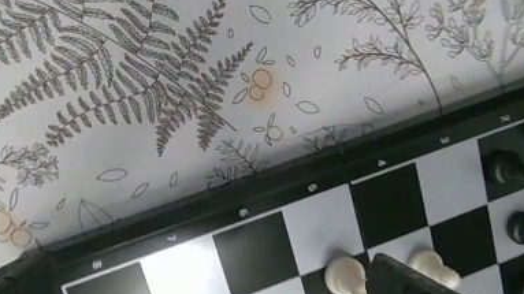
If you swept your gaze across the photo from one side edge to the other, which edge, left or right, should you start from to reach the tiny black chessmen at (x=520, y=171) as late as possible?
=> left
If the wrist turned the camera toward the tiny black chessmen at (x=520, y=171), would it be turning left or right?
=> right
